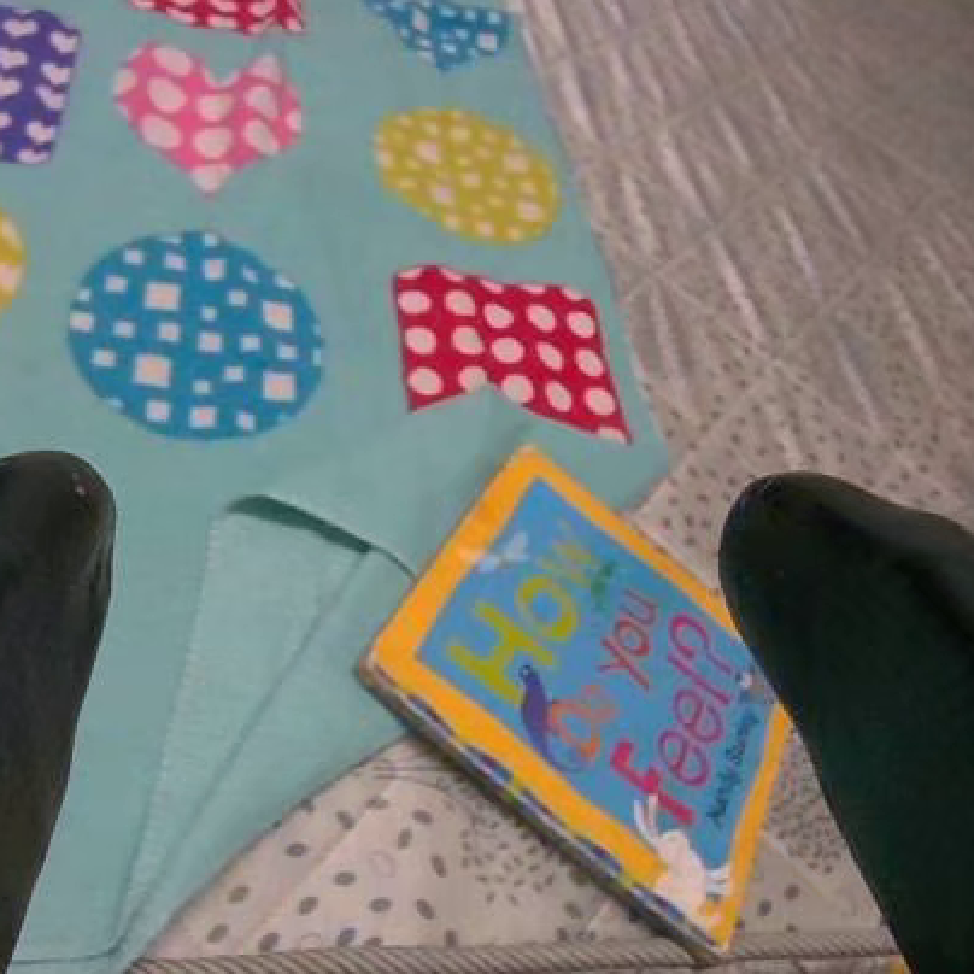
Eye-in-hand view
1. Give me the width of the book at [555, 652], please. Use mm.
About 180mm
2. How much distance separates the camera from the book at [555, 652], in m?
About 0.429m
